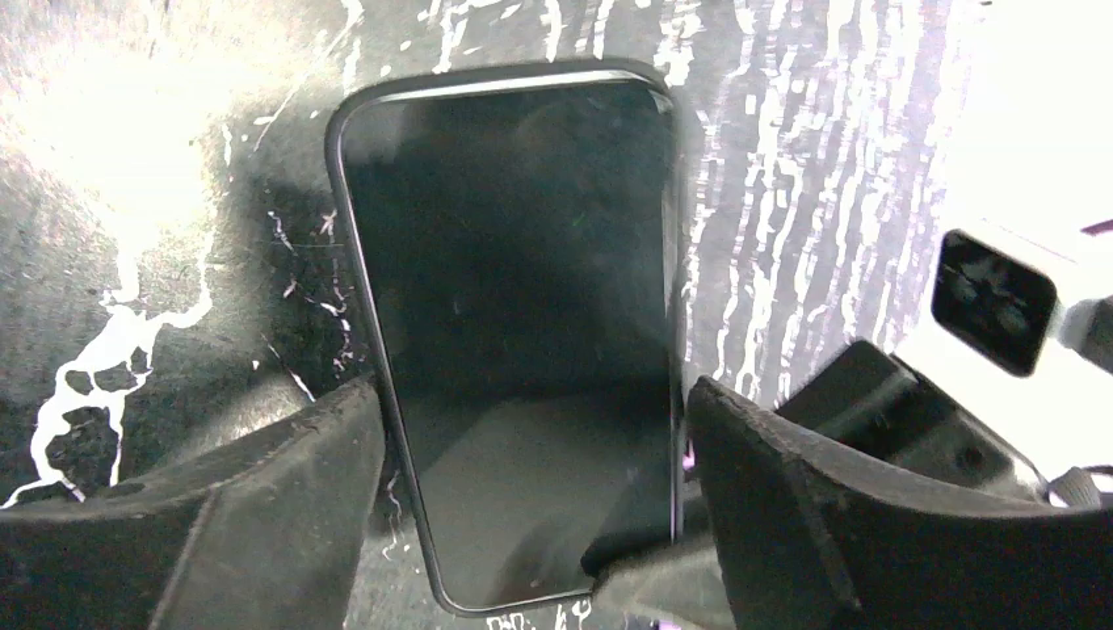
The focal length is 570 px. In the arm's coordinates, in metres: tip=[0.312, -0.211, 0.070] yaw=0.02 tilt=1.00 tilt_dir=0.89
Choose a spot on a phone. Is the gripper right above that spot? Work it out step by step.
Phone: pixel (525, 302)
Where the gripper would land: (537, 388)
Error right in the image ≈ -0.015 m
Error up in the image ≈ 0.025 m
Image right, in the arm's axes = (cos(yaw), sin(yaw)) = (cos(0.02), sin(0.02)) = (1.000, 0.020)
Image up, in the arm's axes = (-sin(yaw), cos(yaw)) = (-0.020, 1.000)
Move = error right × image right + error up × image up = -0.015 × (1.000, 0.020) + 0.025 × (-0.020, 1.000) = (-0.015, 0.025) m
Goal = tip + move = (0.312, -0.211) + (-0.015, 0.025) = (0.297, -0.186) m
Length of the move = √((-0.015)² + 0.025²) = 0.029 m
Lined up (within 0.02 m)? 0.029 ≥ 0.02, so no
